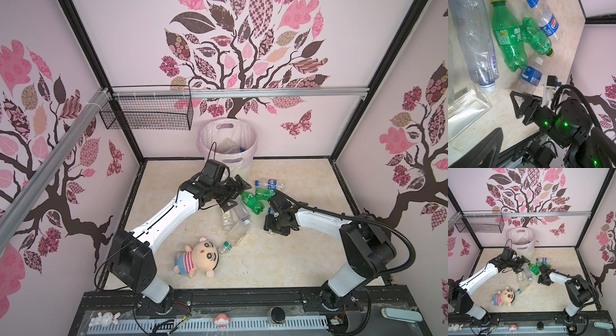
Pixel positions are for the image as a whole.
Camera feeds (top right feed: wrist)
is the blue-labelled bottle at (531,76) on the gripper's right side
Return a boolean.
False
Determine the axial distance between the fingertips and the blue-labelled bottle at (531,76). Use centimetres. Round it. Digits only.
21
